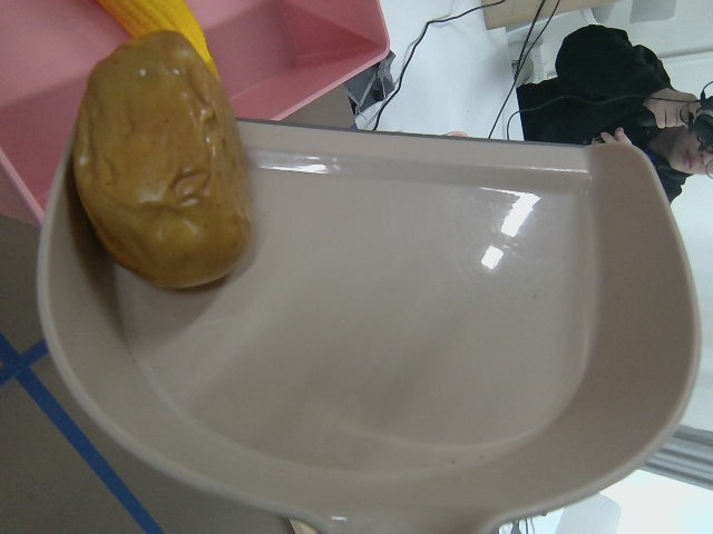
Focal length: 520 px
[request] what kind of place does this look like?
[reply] an indoor workspace or lab
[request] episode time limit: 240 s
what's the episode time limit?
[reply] The limit is 240 s.
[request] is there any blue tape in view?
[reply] yes, at the left
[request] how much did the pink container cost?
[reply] Can't tell its price from a photo.
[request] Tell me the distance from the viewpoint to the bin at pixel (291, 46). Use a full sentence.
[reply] The bin at pixel (291, 46) is at a depth of 49.4 centimetres.
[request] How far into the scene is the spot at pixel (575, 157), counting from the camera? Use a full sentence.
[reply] Looking through the camera, the spot at pixel (575, 157) is about 23.7 centimetres away.
